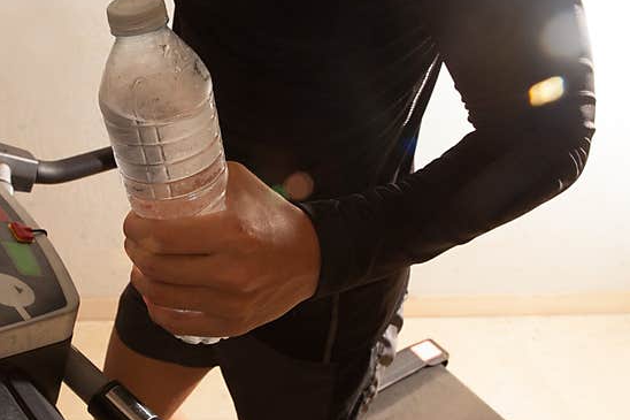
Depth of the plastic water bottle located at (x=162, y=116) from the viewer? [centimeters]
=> 70.0 centimeters
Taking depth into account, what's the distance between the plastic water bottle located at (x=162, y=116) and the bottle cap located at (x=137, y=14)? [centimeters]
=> 8.4 centimeters
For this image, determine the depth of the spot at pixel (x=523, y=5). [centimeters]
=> 62.0 centimeters
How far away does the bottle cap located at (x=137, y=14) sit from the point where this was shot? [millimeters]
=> 634 millimeters
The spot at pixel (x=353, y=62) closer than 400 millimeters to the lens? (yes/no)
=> no
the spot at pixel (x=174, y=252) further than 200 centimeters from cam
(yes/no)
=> no
